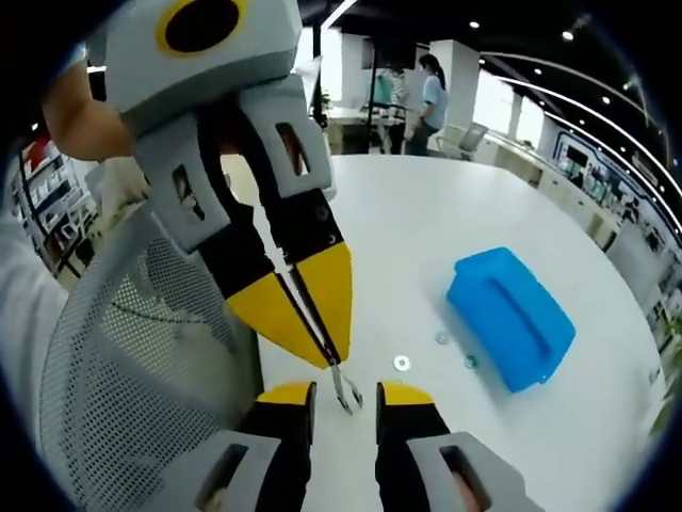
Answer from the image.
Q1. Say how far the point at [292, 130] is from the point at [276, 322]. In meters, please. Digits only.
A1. 0.071

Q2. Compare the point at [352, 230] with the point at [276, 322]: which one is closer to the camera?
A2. point at [276, 322]

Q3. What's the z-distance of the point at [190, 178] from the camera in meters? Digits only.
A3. 0.059

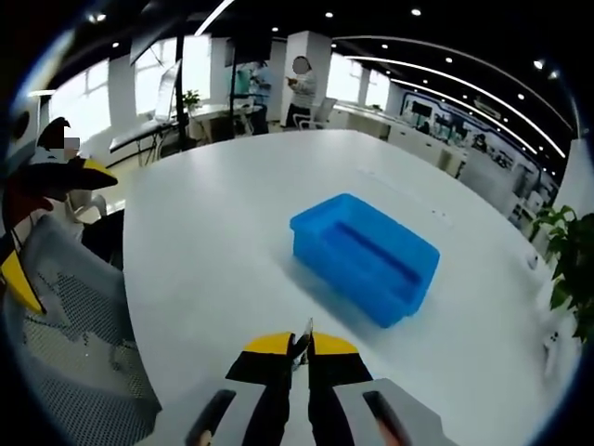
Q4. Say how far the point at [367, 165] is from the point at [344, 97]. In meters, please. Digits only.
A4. 4.844

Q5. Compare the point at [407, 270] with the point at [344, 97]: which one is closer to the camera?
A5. point at [407, 270]

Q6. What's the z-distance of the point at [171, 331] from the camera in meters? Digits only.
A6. 0.156

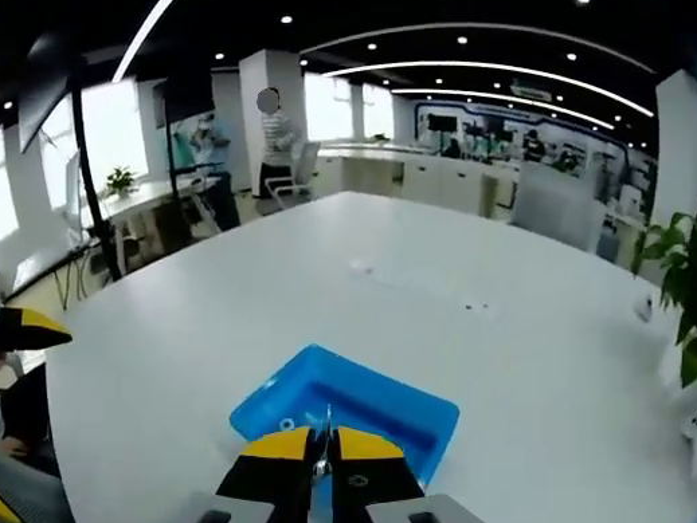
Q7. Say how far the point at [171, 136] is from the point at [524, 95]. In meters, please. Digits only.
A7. 4.984

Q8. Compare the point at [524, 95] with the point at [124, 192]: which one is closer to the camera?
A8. point at [124, 192]

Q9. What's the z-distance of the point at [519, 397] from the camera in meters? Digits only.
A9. 0.266

